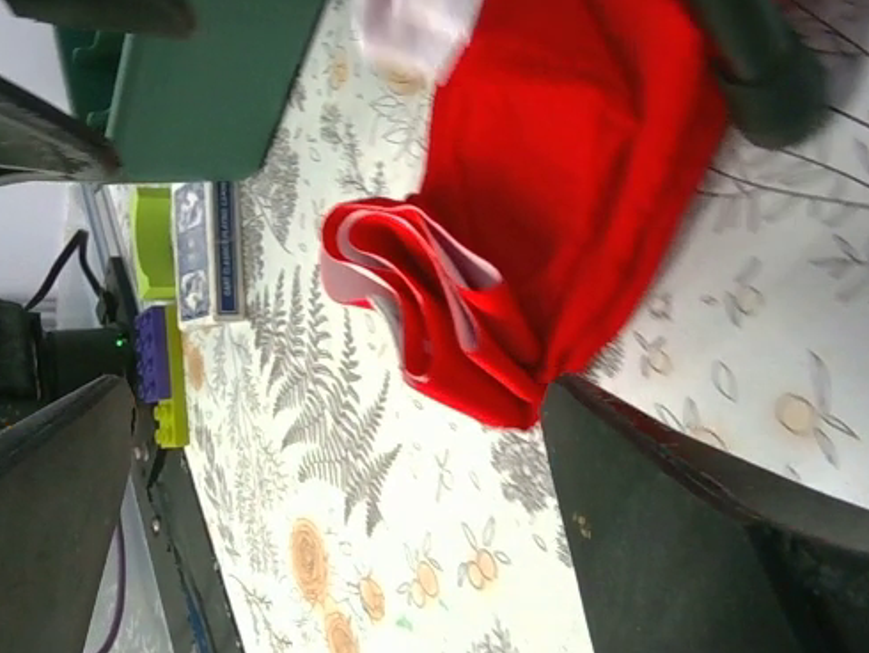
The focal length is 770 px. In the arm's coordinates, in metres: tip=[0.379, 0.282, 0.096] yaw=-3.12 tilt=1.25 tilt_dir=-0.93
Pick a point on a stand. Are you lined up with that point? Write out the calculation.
Stand: at (719, 0)
Spot straight below the gripper: (651, 363)
Offset right in the image ≈ 0.051 m
Offset up in the image ≈ 0.066 m
Image right, in the arm's axes = (cos(yaw), sin(yaw)) = (cos(-3.12), sin(-3.12)) = (-1.000, -0.022)
Image up, in the arm's axes = (-sin(yaw), cos(yaw)) = (0.022, -1.000)
Move = offset right * image right + offset up * image up = 0.051 * (-1.000, -0.022) + 0.066 * (0.022, -1.000) = (-0.050, -0.067) m
New position = tip + move = (0.379, 0.282) + (-0.050, -0.067) = (0.329, 0.215) m
Distance to move = sqrt((-0.050)^2 + (-0.067)^2) = 0.084 m
Lined up (within 0.02 m)? 0.084 >= 0.02, so no
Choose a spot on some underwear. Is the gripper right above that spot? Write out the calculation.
Underwear: at (577, 160)
Spot straight below the gripper: (651, 363)
Offset right in the image ≈ -0.009 m
Offset up in the image ≈ 0.051 m
Image right, in the arm's axes = (cos(yaw), sin(yaw)) = (cos(-3.12), sin(-3.12)) = (-1.000, -0.022)
Image up, in the arm's axes = (-sin(yaw), cos(yaw)) = (0.022, -1.000)
Move = offset right * image right + offset up * image up = -0.009 * (-1.000, -0.022) + 0.051 * (0.022, -1.000) = (0.010, -0.051) m
New position = tip + move = (0.379, 0.282) + (0.010, -0.051) = (0.389, 0.231) m
Distance to move = sqrt(0.010^2 + (-0.051)^2) = 0.052 m
Lined up (within 0.02 m)? 0.052 >= 0.02, so no
